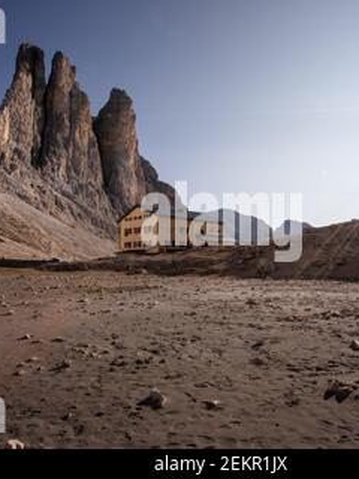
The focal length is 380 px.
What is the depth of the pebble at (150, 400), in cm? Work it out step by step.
Edges: (138, 402), (166, 402)
Actual size ≈ 36.0 cm
Apparent size = 166 − 138 = 28 px
Distance from the camera = focal length × actual size / apparent size = 380 × 36.0 / 28 = 488.6 cm
